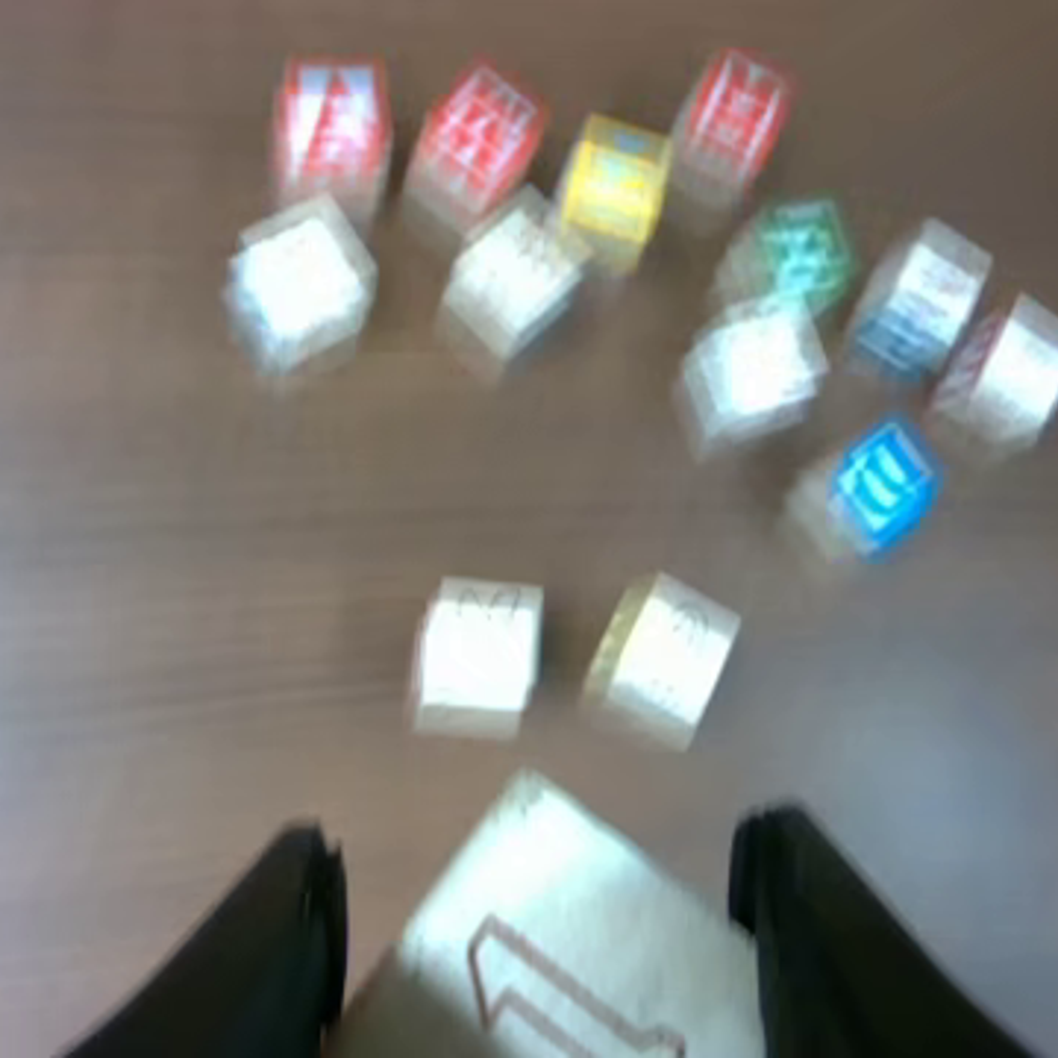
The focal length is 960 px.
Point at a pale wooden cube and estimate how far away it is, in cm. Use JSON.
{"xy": [474, 659], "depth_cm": 27.1}
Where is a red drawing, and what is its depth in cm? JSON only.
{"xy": [501, 1000], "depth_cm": 8.3}
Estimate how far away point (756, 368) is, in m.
0.309
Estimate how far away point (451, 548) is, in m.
0.306
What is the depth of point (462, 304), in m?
0.316
